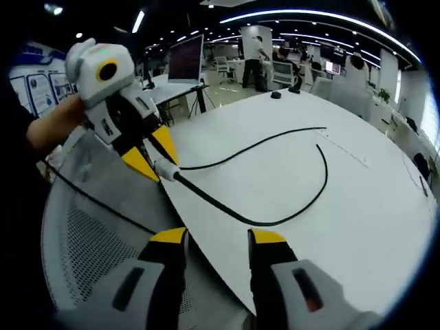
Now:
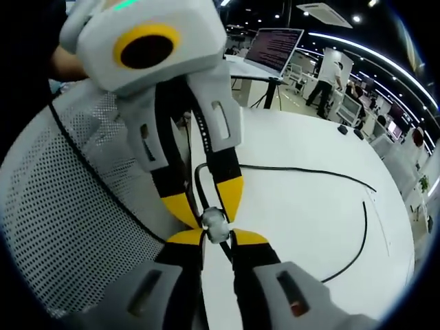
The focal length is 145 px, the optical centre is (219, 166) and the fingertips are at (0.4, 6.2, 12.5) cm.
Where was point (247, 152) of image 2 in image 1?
[199, 156]
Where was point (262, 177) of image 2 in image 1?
[218, 168]
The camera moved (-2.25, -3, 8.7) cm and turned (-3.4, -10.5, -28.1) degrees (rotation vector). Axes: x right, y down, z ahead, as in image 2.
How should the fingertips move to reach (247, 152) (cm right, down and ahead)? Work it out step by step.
Match in image 1: (199, 156)
Lens distortion: small
With the camera's turn undone = (199, 156) rotated by (3.4, 10.5, 28.1) degrees = (234, 146)
Disparity in x = 234 - 247 = -13 px
Pixels from centre = 234 - 219 = 15 px
Depth = (focal length × move right - pixels from centre × move ahead) / disparity = (145 × (-2.25) - 15 × 8.7) / (-13) = (-326.25 - 130.5) / (-13) = -456.75 / (-13) = 35.1 cm
Right of the camera = (x - centre x) × depth / focal length = (247 - 219) × 35.1 / 145 = 6.8 cm
Down from the camera = (y - centre y) × depth / focal length = (152 - 166) × 35.1 / 145 = -3.4 cm
From the fingertips = (right, down, depth) - fingertips = (6.8, -3.4, 35.1) - (0.4, 6.2, 12.5) = (6.4, -9.6, 22.6) cm
Would closing now pinch that exact spot? no
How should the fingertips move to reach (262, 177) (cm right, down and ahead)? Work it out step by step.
Match in image 1: (218, 168)
Lens distortion: too large to triangulate
Depth by eye ≈ 30.1 cm
Right of the camera ≈ 9.1 cm
Down from the camera ≈ 2.4 cm
From the fingertips = (right, down, depth) - fingertips = (9.1, 2.4, 30.1) - (0.4, 6.2, 12.5) = (8.7, -3.8, 17.6) cm
Would closing now pinch that exact spot? no
